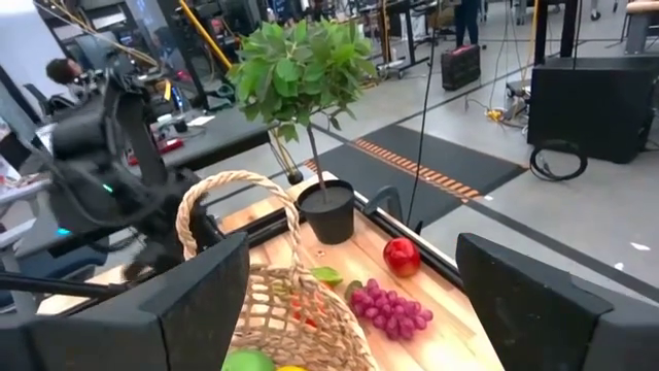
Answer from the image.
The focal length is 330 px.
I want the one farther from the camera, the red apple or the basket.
The red apple, it's more distant.
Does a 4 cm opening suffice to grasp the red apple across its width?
Nope
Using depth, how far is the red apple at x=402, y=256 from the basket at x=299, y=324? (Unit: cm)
roughly 22.3 cm
